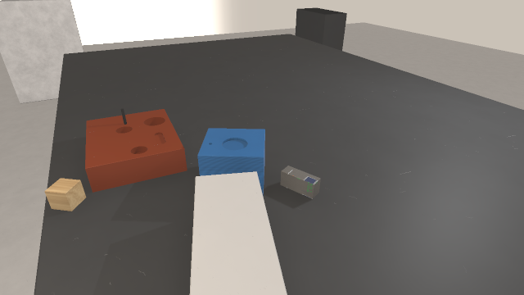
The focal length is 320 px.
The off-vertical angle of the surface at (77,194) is 0 degrees.
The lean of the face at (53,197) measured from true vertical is 0 degrees.
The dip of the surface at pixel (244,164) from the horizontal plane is 90 degrees.
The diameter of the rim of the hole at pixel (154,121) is 4 cm.
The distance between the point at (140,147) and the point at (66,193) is 12 cm.
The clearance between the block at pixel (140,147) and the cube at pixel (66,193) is 1 cm.
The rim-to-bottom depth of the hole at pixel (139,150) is 1 cm.
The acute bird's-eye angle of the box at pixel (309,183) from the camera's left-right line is 37 degrees.
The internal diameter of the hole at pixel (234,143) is 4 cm.
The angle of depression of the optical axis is 30 degrees.
